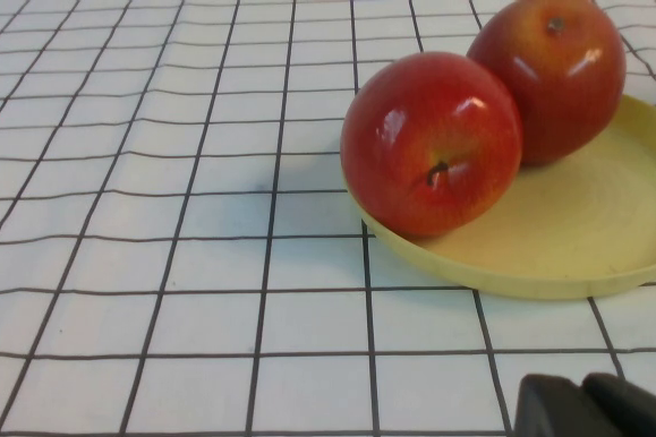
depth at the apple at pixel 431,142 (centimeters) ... 29
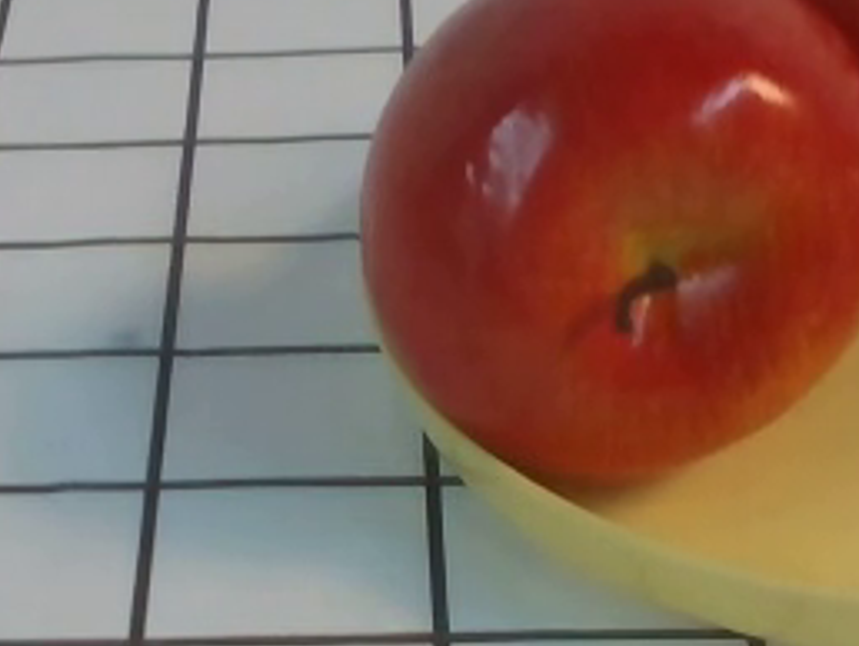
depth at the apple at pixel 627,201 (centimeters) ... 29
